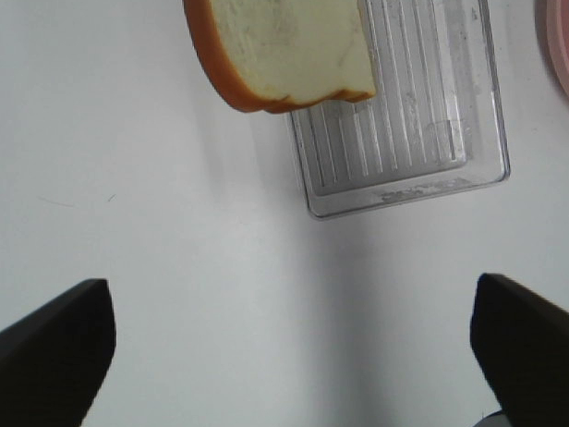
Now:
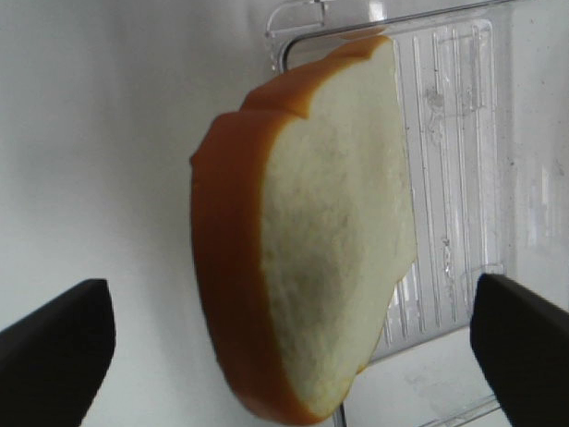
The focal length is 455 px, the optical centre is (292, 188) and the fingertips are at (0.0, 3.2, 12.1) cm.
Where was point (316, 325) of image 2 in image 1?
[246, 33]
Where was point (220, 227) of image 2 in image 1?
out of view
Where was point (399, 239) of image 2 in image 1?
[346, 58]
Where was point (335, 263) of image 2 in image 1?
[265, 16]
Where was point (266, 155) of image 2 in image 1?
out of view
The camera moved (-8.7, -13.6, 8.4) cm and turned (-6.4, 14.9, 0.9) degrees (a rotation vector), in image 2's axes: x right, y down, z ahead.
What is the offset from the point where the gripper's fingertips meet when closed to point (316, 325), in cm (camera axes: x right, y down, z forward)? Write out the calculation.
Same point in image 1: (246, 33)
Lens distortion: small
With the camera's turn undone = (246, 33) rotated by (6.4, -14.9, -0.9) degrees = (111, -37)
Disparity in y = -37 - 325 = -362 px
Pixels from centre = -37 - 188 = -225 px
Depth = (focal length · move down - pixels from centre · move ahead) / disparity = (455 · (-13.6) - (-225) · 8.4) / (-362) = (-6188 - (-1890)) / (-362) = -4298 / (-362) = 11.9 cm
Right of the camera = (x - centre x) · depth / focal length = (316 - 292) · 11.9 / 455 = 0.6 cm
Down from the camera = (y - centre y) · depth / focal length = (325 - 188) · 11.9 / 455 = 3.6 cm
Offset = (right, down, depth) - fingertips = (0.6, 3.6, 11.9) - (0.0, 3.2, 12.1) = (0.6, 0.4, -0.2) cm
Between the fingers? yes
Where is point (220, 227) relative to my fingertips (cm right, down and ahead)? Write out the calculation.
Same point in image 1: out of view, so can't triangulate
Depth by eye ≈ 10.3 cm
Right of the camera = (x - centre x) · depth / focal length = (220 - 292) · 10.3 / 455 = -1.6 cm
Down from the camera = (y - centre y) · depth / focal length = (227 - 188) · 10.3 / 455 = 0.9 cm
Offset = (right, down, depth) - fingertips = (-1.6, 0.9, 10.3) - (0.0, 3.2, 12.1) = (-1.6, -2.3, -1.8) cm
Between the fingers? no
